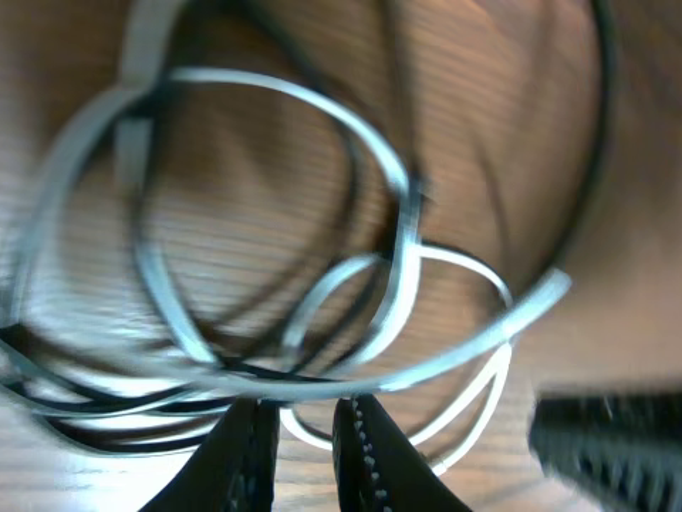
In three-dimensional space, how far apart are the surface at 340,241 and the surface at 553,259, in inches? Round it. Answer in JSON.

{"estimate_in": 4}

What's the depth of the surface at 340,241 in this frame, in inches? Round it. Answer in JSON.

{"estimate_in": 6}

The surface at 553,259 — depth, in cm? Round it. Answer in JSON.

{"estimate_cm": 20}

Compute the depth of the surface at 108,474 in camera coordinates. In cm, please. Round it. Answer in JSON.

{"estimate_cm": 15}

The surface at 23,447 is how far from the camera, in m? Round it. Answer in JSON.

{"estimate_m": 0.13}

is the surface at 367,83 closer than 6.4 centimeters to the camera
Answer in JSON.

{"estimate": false}

